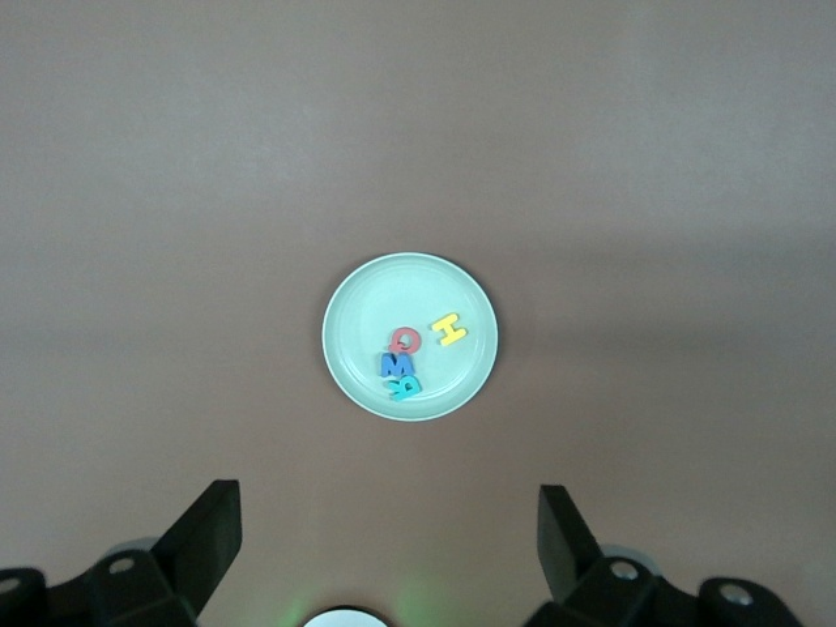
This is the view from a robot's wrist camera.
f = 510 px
(1) Quick check: width of the mint plate at x=354, y=307?
Options: 395 mm | 201 mm | 779 mm
Solution: 201 mm
(2) What distance separates the mint plate at x=354, y=307 from the camera?
Options: 239 mm | 375 mm | 152 mm | 588 mm
Solution: 588 mm
